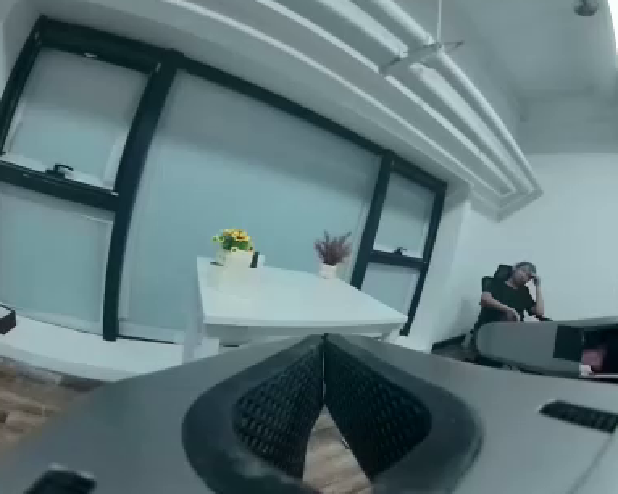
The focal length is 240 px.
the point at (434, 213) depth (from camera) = 2.3 meters
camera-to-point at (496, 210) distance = 2.5 meters
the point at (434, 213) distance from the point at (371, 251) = 0.9 meters
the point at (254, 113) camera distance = 1.4 meters
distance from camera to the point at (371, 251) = 2.0 meters
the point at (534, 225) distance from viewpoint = 2.2 meters
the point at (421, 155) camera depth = 1.8 meters
